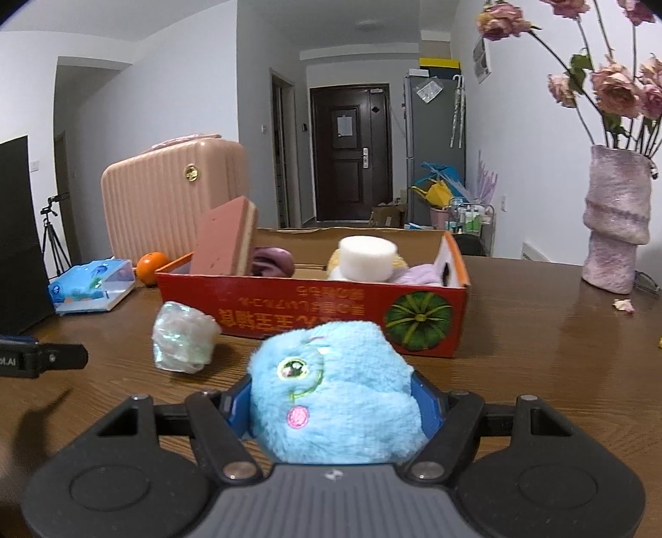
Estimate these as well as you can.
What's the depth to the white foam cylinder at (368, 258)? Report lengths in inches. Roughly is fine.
~13 inches
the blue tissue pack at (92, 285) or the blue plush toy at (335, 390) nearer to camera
The blue plush toy
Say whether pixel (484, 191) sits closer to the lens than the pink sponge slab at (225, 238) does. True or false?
False
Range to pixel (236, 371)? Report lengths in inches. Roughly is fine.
~11 inches
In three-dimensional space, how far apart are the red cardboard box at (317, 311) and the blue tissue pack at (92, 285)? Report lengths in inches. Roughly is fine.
~14 inches
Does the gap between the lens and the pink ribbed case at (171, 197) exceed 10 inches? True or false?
True
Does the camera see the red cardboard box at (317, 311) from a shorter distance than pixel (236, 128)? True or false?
True
